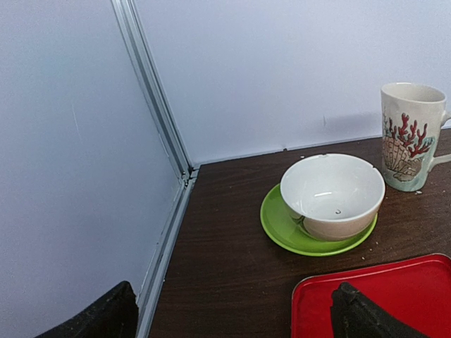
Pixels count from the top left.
Question: Turning the image 90 degrees counterclockwise, in which half would the seashell mug land, top or bottom?
(1) bottom (2) top
Answer: 2

Question: Laying a cloth over one half of the frame, left or right, which half leaves the seashell mug covered?
(1) right (2) left
Answer: 1

